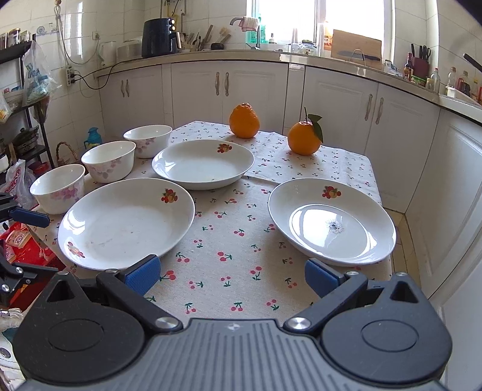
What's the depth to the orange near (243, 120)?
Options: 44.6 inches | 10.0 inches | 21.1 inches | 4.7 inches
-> 21.1 inches
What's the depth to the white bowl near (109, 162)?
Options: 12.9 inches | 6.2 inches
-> 12.9 inches
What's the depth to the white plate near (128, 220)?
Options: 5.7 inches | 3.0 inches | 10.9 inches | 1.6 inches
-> 10.9 inches
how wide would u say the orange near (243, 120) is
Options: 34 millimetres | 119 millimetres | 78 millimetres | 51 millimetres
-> 78 millimetres
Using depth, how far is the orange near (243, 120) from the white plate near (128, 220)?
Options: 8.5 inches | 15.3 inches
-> 15.3 inches
